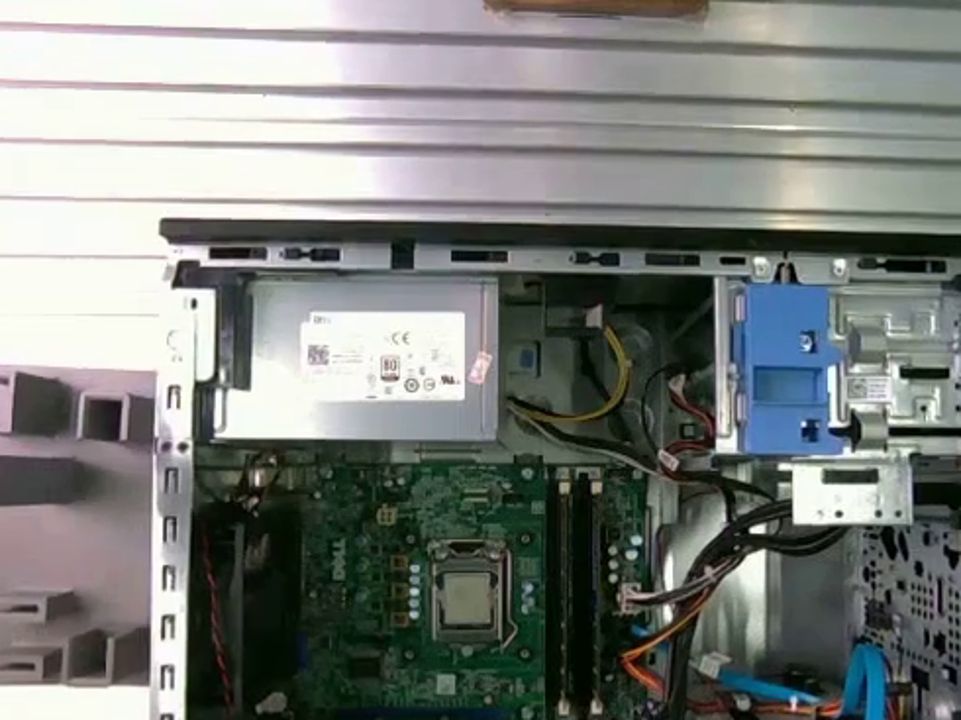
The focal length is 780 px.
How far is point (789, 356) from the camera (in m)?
0.367
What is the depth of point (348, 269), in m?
0.359
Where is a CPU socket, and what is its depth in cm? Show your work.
Position in the image: (469, 571)
Edge pixels: (469, 540), (469, 642)
Size in the image = 642 − 540 = 102 px
Actual size ≈ 6.5 cm
Depth = focal length × actual size / size in the image = 780 × 6.5 / 102 = 49.7 cm
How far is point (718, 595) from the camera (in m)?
0.532
